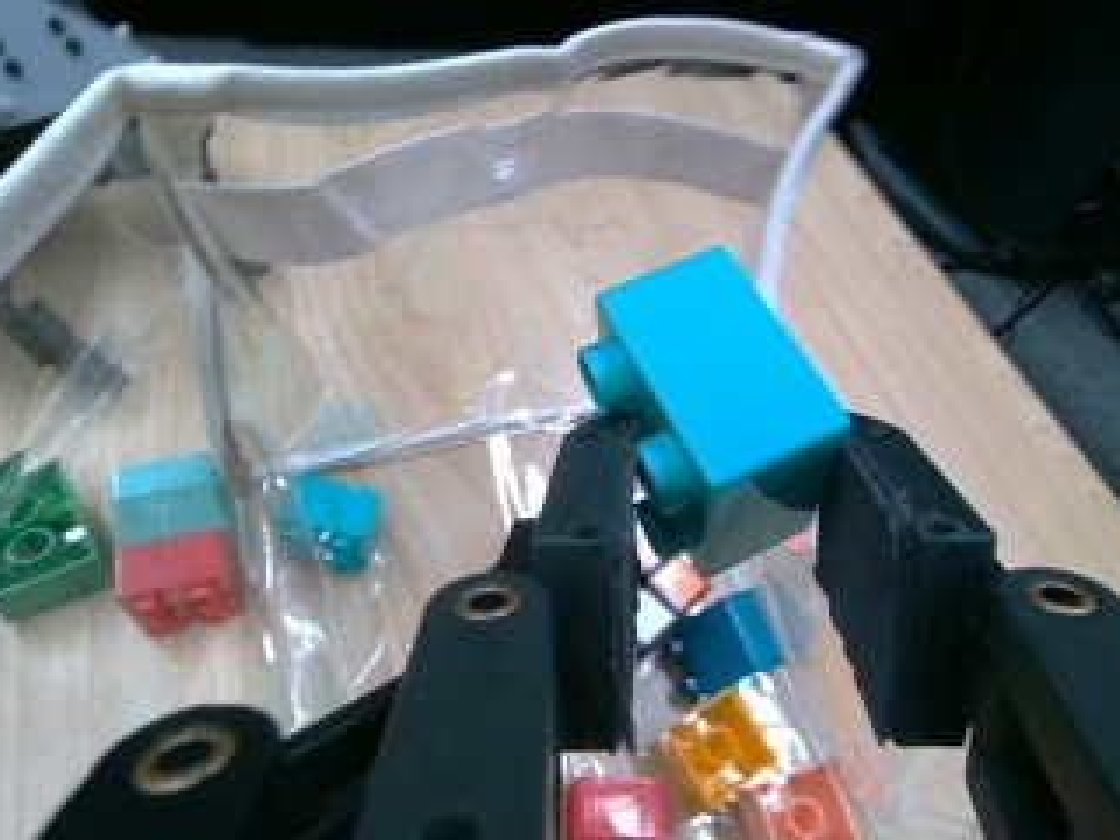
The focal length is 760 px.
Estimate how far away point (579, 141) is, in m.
0.24
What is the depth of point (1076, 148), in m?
1.45
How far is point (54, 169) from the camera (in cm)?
12.7
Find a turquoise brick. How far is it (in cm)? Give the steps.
Position in the image: (698, 362)
Endpoints: (663, 270), (775, 542)
Apparent size = sqrt((775 - 663)^2 + (542 - 270)^2) = 294 px
True size ≈ 3.9 cm
Distance = focal length * true size / apparent size = 760 * 3.9 / 294 = 10.1 cm
